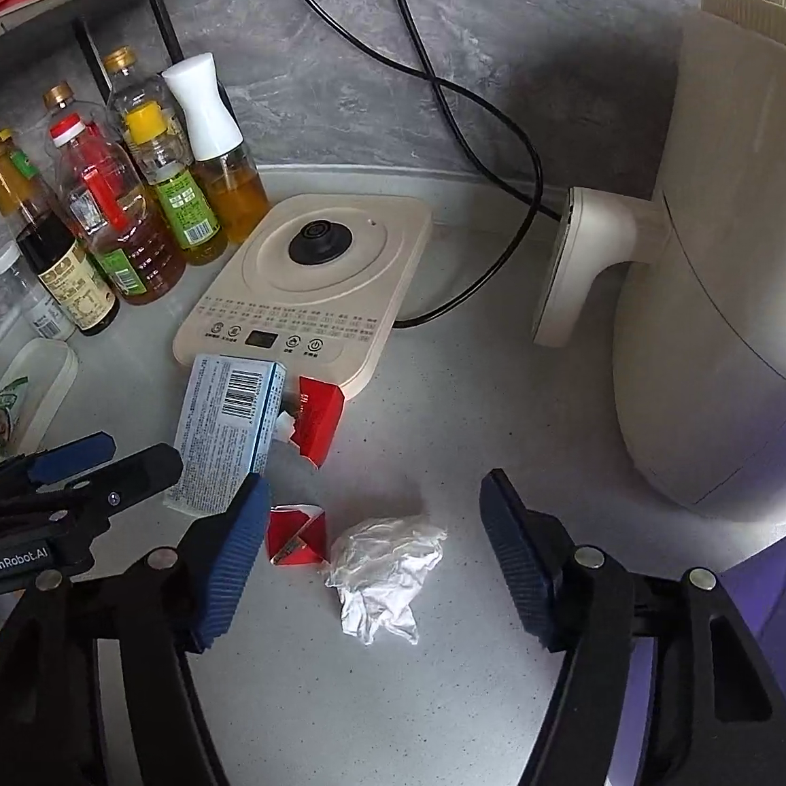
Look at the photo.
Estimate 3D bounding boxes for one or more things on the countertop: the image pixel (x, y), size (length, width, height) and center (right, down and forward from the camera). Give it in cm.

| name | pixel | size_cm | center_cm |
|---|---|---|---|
| crumpled white plastic bag | [377, 567] | [6.9, 5.6, 2.5] | [-0.4, 10.2, 20.9] |

